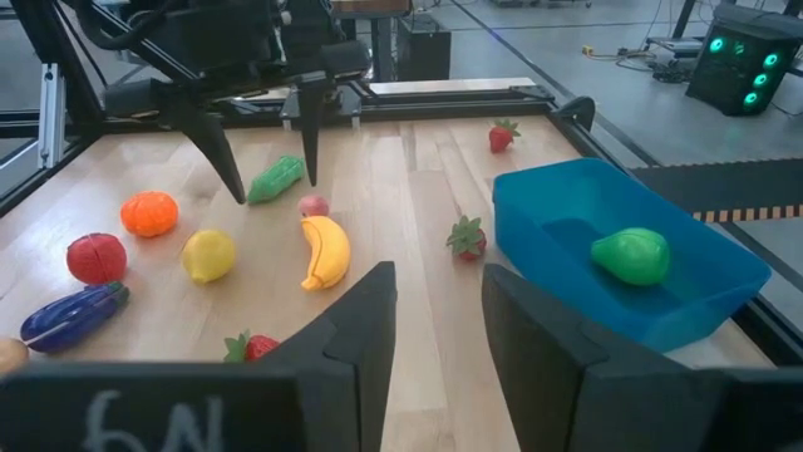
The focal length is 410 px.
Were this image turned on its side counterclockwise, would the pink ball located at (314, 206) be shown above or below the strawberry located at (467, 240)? below
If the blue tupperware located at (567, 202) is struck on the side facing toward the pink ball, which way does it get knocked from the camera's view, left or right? right
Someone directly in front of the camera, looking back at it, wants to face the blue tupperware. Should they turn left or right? left
